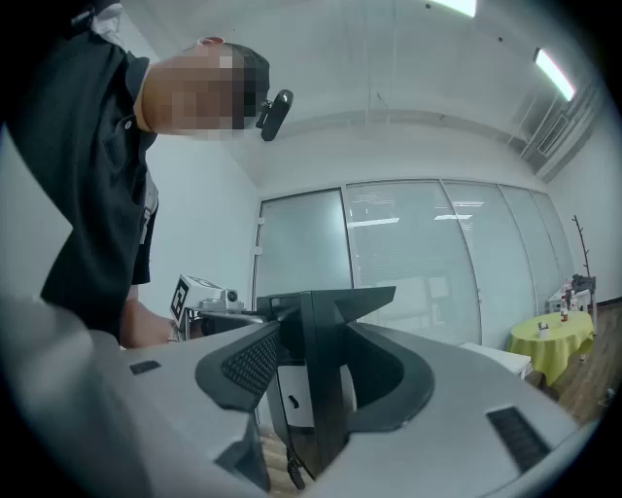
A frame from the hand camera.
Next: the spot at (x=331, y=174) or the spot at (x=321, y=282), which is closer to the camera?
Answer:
the spot at (x=321, y=282)
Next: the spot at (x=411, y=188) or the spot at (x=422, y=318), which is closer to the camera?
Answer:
the spot at (x=422, y=318)
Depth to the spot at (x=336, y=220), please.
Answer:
approximately 1.24 m
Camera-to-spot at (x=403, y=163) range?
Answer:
approximately 1.29 m
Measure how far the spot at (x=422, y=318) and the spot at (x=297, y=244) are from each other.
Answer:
approximately 1.14 m
